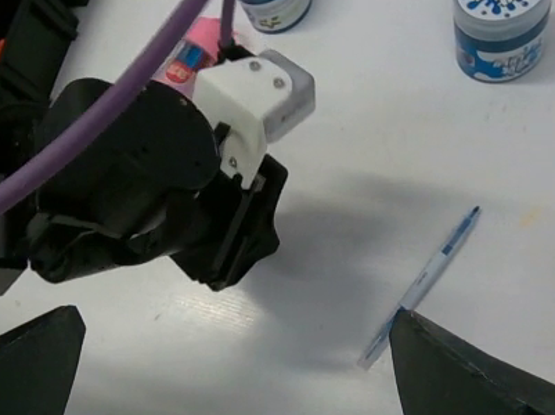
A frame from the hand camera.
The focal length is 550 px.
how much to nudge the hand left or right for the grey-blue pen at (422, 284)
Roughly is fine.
Right: 13 centimetres.

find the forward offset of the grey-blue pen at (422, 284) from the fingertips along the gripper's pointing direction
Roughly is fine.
16 centimetres.

